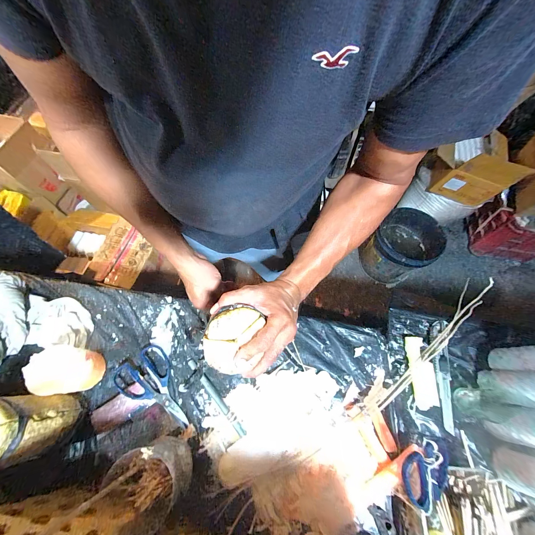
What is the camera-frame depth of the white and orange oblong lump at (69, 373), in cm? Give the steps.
Edge pixels: (22, 373), (106, 365)
True span across the line of sight ~ 14.9 cm
Apparent span = sqrt((106 - 22)**2 + (373 - 365)**2) = 84 px
Focal length ~ 240 px
Depth = focal length * true span / apparent span = 240 * 14.9 / 84 = 42.6 cm
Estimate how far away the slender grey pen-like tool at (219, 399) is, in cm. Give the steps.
Edge pixels: (189, 359), (243, 435)
True span across the line of sight ~ 17.1 cm
Apparent span = sqrt((243 - 189)**2 + (435 - 359)**2) = 93 px
Depth = focal length * true span / apparent span = 240 * 17.1 / 93 = 44.1 cm
